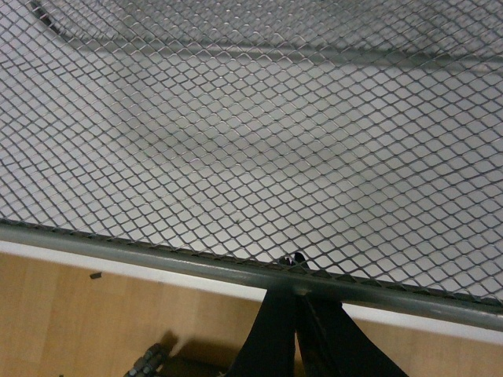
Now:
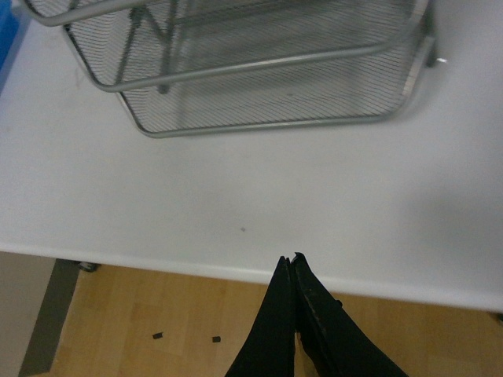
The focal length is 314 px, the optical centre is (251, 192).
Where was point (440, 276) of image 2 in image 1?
out of view
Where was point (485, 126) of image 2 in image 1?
out of view
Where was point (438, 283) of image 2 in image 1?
out of view
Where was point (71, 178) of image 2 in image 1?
out of view
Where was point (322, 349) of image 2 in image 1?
on the gripper
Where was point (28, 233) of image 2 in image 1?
out of view
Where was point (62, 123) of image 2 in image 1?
out of view
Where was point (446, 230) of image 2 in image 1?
out of view
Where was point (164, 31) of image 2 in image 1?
out of view
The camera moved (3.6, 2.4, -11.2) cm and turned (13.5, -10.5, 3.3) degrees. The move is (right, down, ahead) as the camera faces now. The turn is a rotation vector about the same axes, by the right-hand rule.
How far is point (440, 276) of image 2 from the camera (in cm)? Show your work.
Same point in image 1: out of view, so can't triangulate
Depth ≈ 22.3 cm
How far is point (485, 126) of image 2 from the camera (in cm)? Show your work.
Same point in image 1: out of view, so can't triangulate
Depth ≈ 24.3 cm
